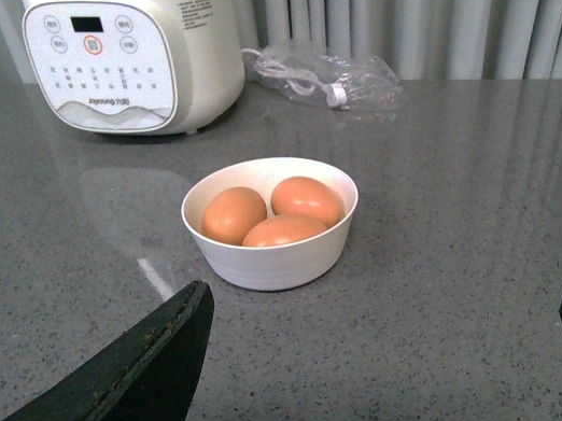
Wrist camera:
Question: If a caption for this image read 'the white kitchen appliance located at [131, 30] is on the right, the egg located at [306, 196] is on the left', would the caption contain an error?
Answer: yes

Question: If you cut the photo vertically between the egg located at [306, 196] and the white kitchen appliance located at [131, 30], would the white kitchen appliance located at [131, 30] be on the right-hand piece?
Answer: no

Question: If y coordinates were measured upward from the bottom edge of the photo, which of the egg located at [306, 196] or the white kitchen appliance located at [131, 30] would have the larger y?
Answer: the white kitchen appliance

